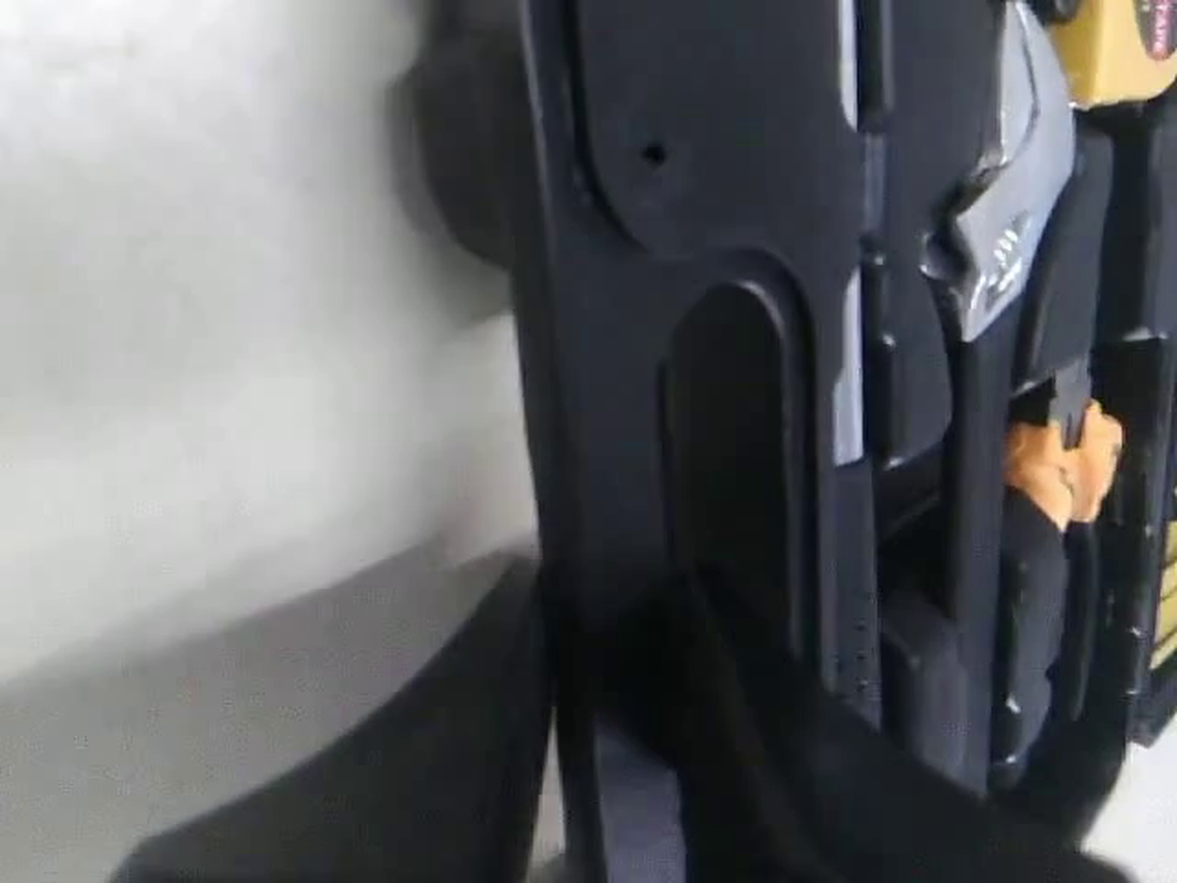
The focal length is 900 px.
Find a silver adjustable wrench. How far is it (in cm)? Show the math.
Pixel: (1003, 241)
Edge pixels: (977, 337), (1050, 42)
Span in the image = sqrt((1050 - 977)^2 + (337 - 42)^2) = 304 px
Physical span ≈ 5.4 cm
Depth = focal length * physical span / span in the image = 900 * 5.4 / 304 = 16.0 cm
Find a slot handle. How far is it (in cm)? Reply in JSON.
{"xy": [736, 462], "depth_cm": 12.5}
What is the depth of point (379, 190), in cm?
11.8
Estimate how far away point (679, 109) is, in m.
0.101
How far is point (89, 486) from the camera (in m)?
0.101
